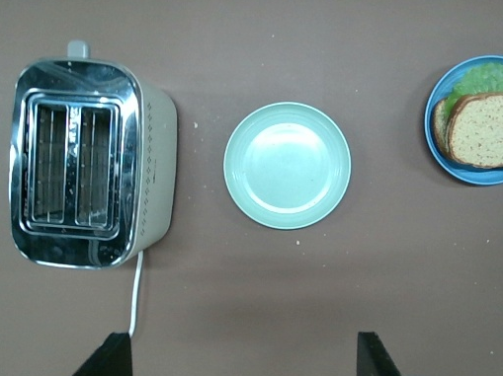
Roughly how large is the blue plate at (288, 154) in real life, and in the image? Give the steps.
True span: about 19.9 cm
Edge pixels: (223, 165), (350, 165)
Span in the image = 350 - 223 = 127 px
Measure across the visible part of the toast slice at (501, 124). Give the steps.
True span: about 10.9 cm
Edge pixels: (501, 93), (502, 166)
Span in the image = sqrt((502 - 501)^2 + (166 - 93)^2) = 73 px
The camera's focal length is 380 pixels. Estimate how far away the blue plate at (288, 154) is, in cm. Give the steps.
Distance = focal length * true span / span in the image = 380 * 19.9 / 127 = 59.5 cm
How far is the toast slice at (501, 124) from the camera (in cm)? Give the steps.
Distance = focal length * true span / span in the image = 380 * 10.9 / 73 = 56.7 cm
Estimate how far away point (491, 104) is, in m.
0.541
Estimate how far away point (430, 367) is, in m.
0.647
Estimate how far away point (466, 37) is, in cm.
60.6
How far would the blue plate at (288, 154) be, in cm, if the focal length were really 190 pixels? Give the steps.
Distance = focal length * true span / span in the image = 190 * 19.9 / 127 = 29.8 cm
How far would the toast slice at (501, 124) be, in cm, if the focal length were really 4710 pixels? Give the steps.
Distance = focal length * true span / span in the image = 4710 * 10.9 / 73 = 703.3 cm
